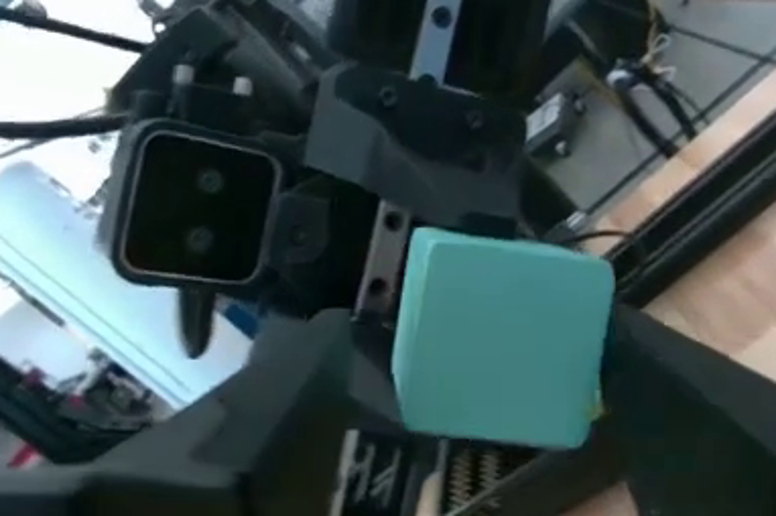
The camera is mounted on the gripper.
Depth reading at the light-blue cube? Maybe 10.2 centimeters.
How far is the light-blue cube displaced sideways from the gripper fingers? Approximately 0.4 centimeters right.
